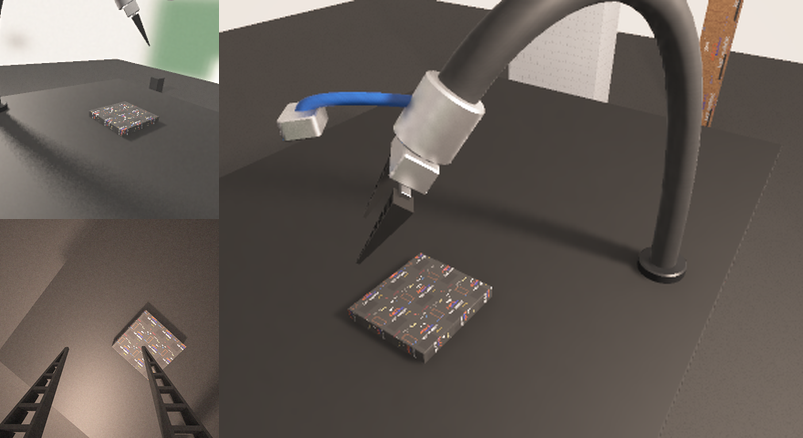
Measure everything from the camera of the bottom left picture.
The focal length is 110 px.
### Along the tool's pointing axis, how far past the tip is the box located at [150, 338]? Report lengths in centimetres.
16 cm.

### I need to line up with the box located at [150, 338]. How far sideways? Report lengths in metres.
0.14 m right.

